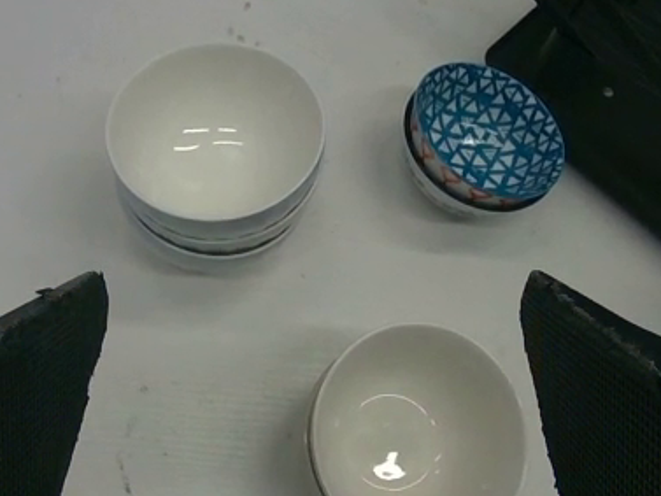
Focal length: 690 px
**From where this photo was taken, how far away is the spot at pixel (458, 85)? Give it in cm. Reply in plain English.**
50.4 cm from the camera.

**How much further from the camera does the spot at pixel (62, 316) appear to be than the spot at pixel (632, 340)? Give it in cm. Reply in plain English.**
Just about 2.6 cm.

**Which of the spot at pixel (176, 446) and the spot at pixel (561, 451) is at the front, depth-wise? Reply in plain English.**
The spot at pixel (561, 451) is the nearer one.

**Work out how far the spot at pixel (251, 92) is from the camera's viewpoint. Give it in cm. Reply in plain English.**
Close to 39.8 cm.

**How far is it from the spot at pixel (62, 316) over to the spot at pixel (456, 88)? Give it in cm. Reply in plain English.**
Approximately 42.8 cm.

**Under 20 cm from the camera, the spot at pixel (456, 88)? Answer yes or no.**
no

